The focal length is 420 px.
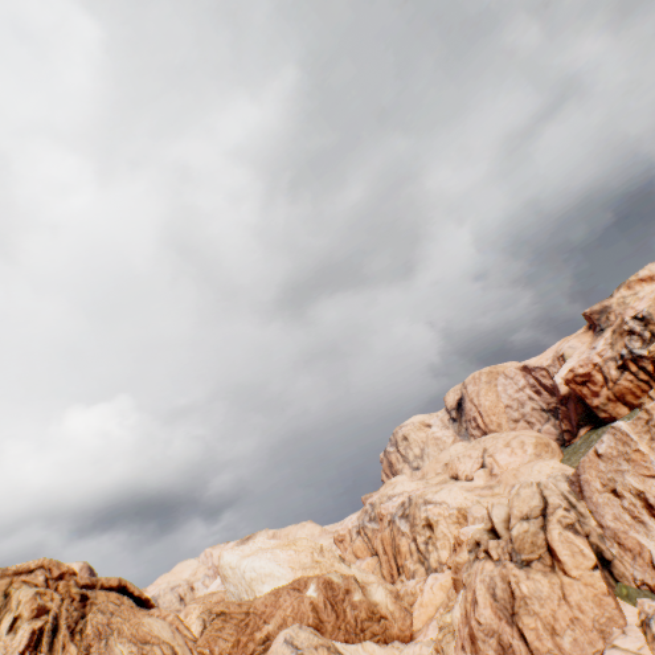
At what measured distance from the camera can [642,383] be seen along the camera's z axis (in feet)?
221

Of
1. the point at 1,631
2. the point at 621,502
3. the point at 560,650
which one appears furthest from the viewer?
the point at 1,631

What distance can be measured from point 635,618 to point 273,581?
154 feet

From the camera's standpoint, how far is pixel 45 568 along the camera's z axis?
42.0 metres

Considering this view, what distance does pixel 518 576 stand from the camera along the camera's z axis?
24.9 m

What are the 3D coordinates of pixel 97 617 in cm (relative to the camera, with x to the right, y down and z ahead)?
(-1983, 2530, 3783)

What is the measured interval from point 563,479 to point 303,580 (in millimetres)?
35006

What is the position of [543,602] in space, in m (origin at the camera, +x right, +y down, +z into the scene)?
(12.42, 15.78, 23.35)

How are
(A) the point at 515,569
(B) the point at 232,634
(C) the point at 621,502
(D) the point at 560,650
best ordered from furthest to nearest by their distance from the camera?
(B) the point at 232,634 > (A) the point at 515,569 > (C) the point at 621,502 > (D) the point at 560,650

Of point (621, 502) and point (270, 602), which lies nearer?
point (621, 502)

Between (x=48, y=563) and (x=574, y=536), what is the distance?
46541mm

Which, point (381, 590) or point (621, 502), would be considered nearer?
point (621, 502)

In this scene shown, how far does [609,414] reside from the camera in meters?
73.1

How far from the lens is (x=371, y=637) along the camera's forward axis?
47.0 m

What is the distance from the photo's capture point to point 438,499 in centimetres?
7069

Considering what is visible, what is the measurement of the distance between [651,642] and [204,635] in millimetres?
43763

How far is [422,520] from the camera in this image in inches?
2757

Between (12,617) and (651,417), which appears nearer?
(651,417)

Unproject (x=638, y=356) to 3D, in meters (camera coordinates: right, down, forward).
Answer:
(51.51, 4.94, 66.83)

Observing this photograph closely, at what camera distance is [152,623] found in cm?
4171

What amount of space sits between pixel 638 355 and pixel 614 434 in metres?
53.6

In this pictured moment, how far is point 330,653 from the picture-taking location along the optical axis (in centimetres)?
4095

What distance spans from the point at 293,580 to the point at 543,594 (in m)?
36.0
